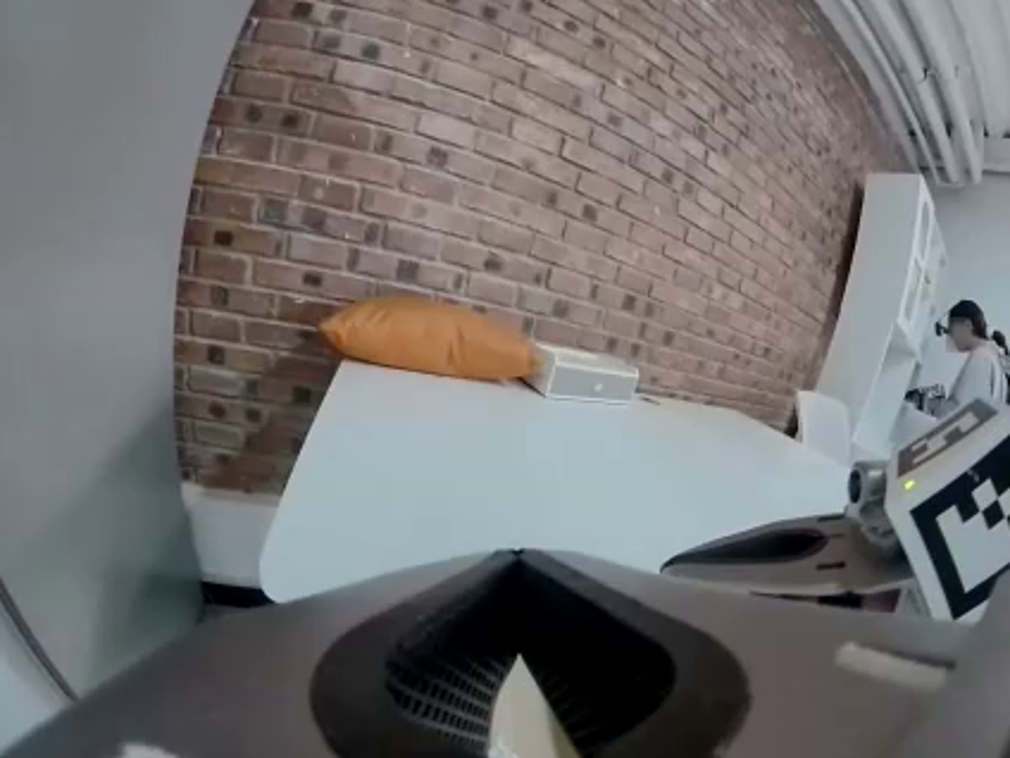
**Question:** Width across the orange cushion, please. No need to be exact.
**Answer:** Around 114 mm

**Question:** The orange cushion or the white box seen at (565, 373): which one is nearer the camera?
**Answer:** The orange cushion

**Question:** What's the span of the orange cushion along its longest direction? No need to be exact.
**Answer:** Around 348 mm

